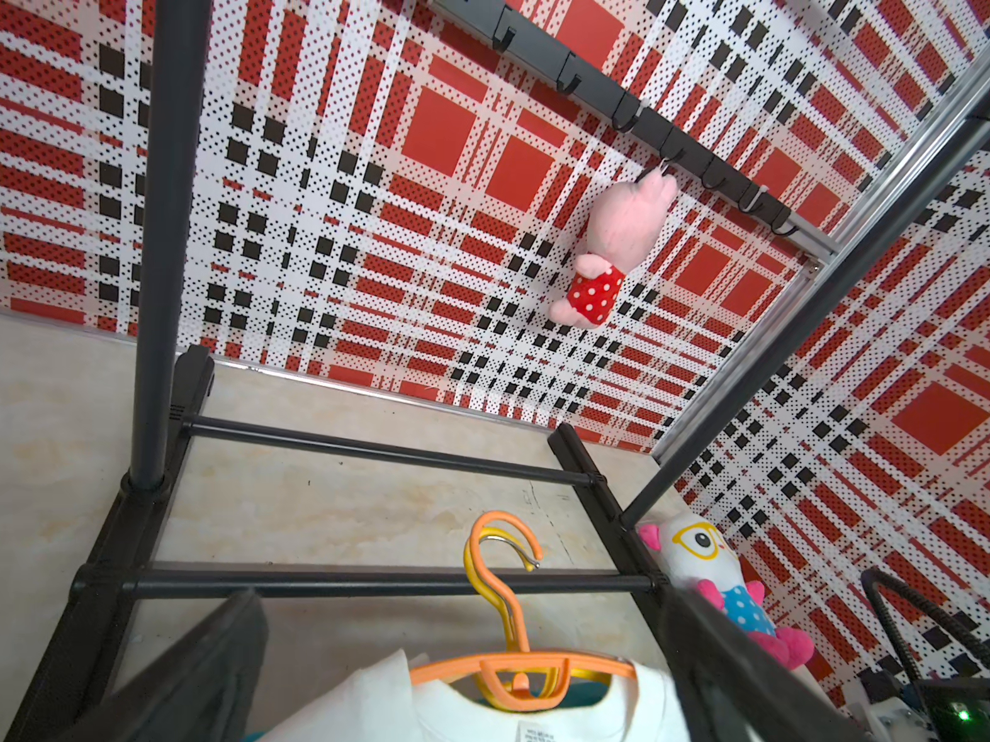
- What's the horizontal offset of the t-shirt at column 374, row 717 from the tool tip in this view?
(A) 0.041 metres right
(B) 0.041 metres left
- B
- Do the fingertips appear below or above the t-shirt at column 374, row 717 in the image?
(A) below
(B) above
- B
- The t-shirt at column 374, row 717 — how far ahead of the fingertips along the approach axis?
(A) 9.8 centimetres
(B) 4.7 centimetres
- B
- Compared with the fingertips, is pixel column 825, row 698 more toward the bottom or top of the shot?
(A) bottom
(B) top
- A
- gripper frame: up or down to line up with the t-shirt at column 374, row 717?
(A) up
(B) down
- B
